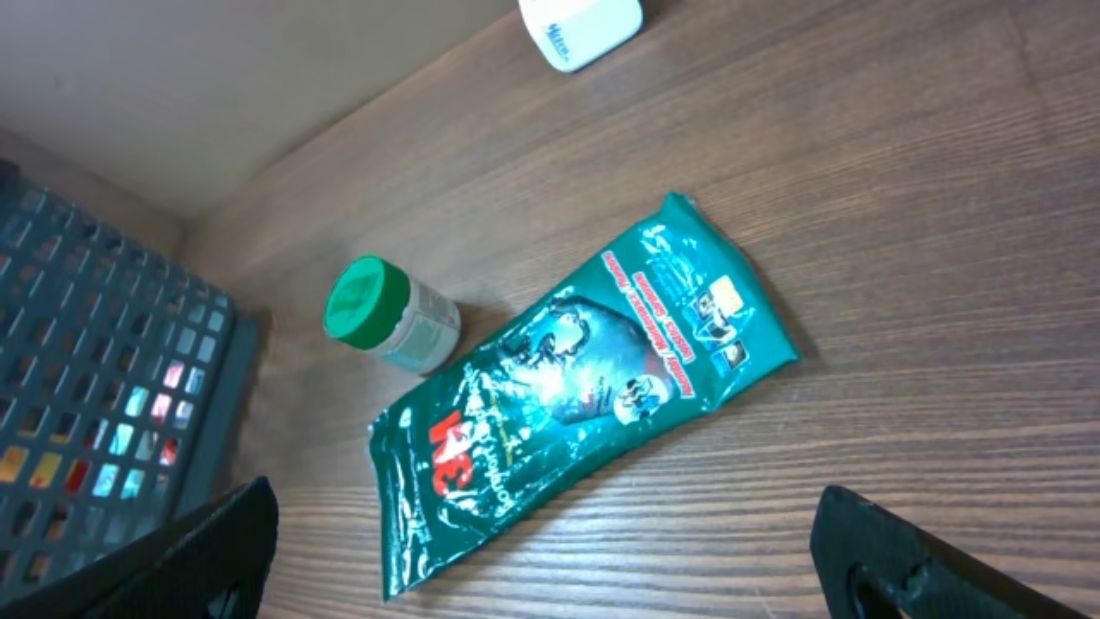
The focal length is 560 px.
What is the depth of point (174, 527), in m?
0.074
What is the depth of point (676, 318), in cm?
31.5
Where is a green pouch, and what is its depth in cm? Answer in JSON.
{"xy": [650, 336], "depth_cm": 32.1}
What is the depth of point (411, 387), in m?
0.447
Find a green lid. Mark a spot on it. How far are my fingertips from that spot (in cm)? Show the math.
Where the fingertips would meet: pixel (543, 513), depth ≈ 9.5 cm
Green lid: pixel (368, 298), depth ≈ 38.1 cm
Forward = object depth - fingertip depth = 38.1 - 9.5 = 28.6 cm
Right of the fingertips ≈ -12.0 cm
Down from the fingertips ≈ -4.2 cm
Total distance = √(forward² + right² + down²) = √(28.6² + (-12.0)² + (-4.2)²) = 31.3 cm
